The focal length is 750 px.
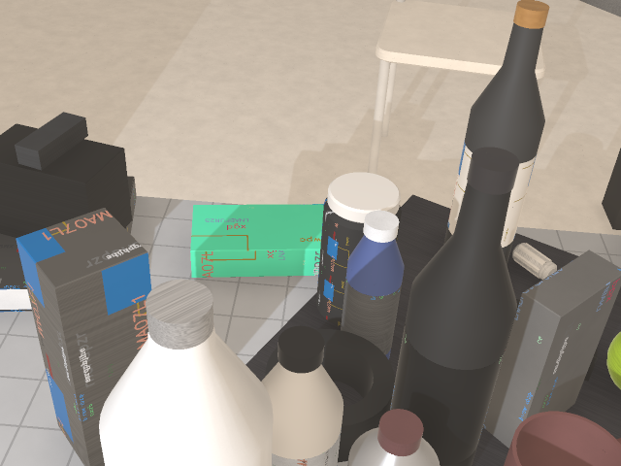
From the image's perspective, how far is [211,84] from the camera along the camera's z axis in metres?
2.777

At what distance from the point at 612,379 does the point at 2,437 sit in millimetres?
558

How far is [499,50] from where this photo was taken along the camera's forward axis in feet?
6.549

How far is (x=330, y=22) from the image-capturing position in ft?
10.934

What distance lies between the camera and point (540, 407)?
646 millimetres

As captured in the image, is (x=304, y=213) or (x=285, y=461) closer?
(x=285, y=461)

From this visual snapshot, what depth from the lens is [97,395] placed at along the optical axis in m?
0.574

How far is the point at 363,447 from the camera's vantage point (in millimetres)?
531

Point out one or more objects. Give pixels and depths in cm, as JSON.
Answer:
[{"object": "bottle", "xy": [374, 282], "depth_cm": 66.4}]

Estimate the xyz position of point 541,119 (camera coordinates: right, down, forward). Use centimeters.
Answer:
(23.3, -11.4, 75.7)

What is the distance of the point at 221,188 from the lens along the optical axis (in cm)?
222.9

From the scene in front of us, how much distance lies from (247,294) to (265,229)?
7.9cm

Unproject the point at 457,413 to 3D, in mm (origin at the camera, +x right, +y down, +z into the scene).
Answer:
(110, 134, 562)

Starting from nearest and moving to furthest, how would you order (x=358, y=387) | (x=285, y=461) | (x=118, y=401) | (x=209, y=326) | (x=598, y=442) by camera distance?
(x=209, y=326)
(x=118, y=401)
(x=285, y=461)
(x=598, y=442)
(x=358, y=387)

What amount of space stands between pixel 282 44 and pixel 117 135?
0.960 metres

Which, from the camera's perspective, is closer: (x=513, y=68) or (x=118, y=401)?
(x=118, y=401)

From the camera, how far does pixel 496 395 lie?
0.653m

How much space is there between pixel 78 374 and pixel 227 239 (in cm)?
30.3
